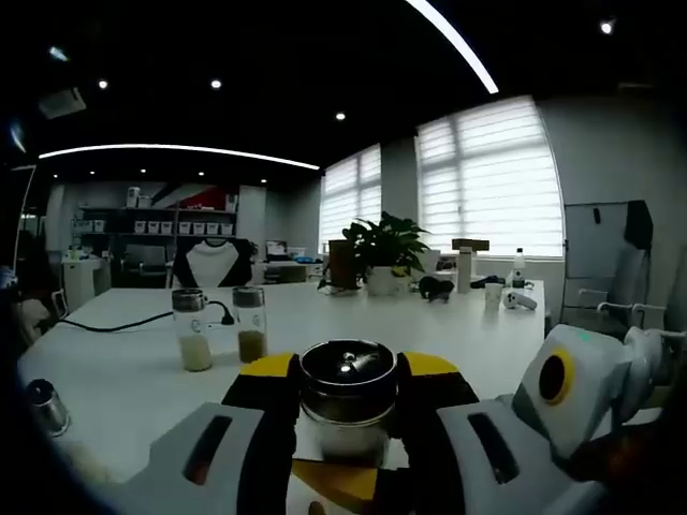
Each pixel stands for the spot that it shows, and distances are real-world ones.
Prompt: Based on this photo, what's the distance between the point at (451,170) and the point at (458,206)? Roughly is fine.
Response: 0.5 metres.

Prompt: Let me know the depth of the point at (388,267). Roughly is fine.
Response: 0.9 metres.

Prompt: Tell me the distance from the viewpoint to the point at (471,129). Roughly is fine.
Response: 2.1 metres.

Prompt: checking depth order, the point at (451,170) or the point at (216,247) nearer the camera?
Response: The point at (216,247).

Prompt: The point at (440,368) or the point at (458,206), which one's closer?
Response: The point at (440,368).

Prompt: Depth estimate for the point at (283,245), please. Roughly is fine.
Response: 3.5 metres.

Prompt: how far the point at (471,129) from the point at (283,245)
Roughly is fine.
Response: 3.1 metres.

